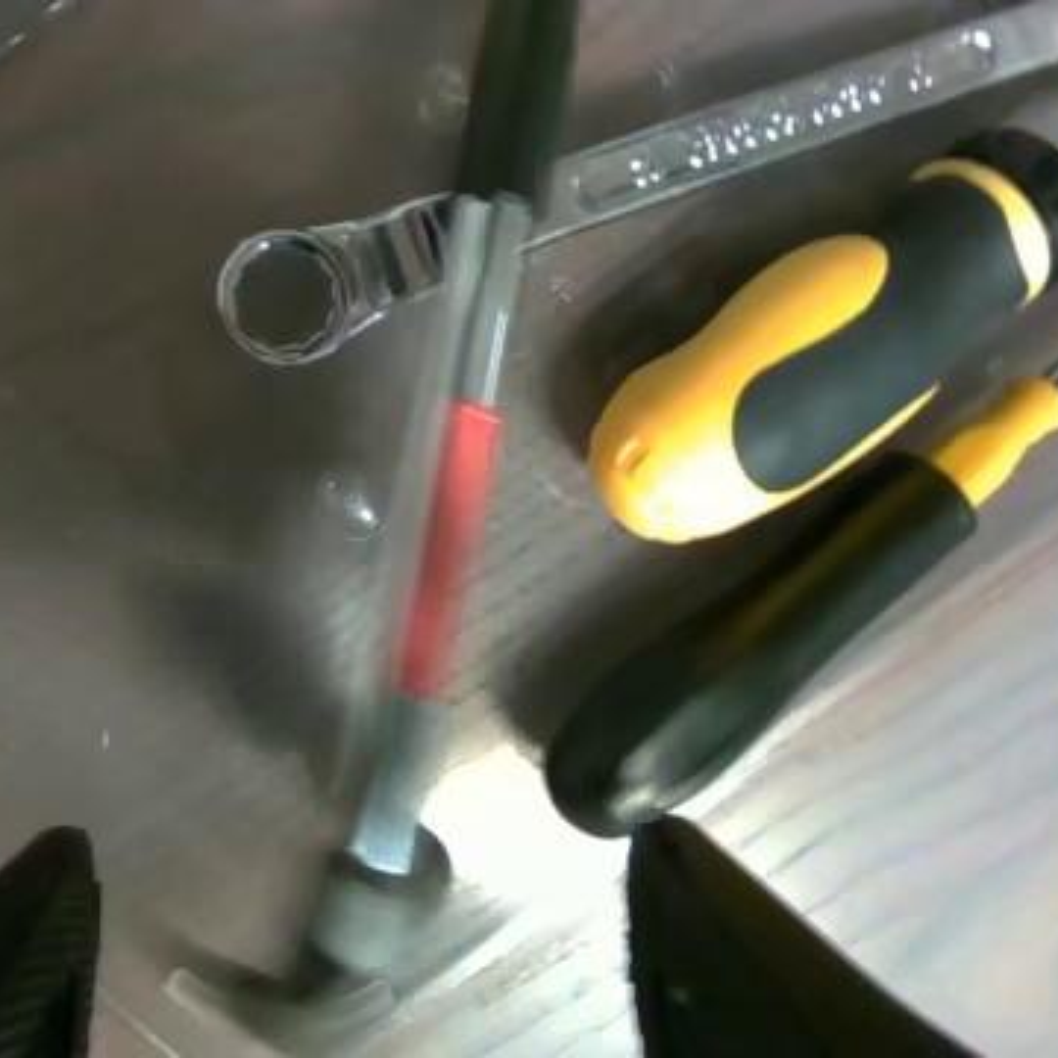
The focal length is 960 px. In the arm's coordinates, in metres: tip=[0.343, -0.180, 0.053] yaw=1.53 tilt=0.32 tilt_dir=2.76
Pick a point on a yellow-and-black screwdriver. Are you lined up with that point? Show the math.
Yellow-and-black screwdriver: at (695, 695)
Going straight down, the gripper lands at: (349, 679)
Gap right in the picture ≈ 0.050 m
Gap up in the picture ≈ 0.003 m
Picture right, in the arm's axes = (cos(yaw), sin(yaw)) = (cos(1.53), sin(1.53)) = (0.041, 0.999)
Picture up, in the arm's axes = (-sin(yaw), cos(yaw)) = (-0.999, 0.041)
Move = gap right · picture right + gap up · picture up = 0.050 · (0.041, 0.999) + 0.003 · (-0.999, 0.041) = (-0.001, 0.050) m
Target = tip + move = (0.343, -0.180) + (-0.001, 0.050) = (0.342, -0.130) m
Length of the move = √((-0.001)² + 0.050²) = 0.050 m
Lined up (within 0.02 m)? 0.050 ≥ 0.02, so no
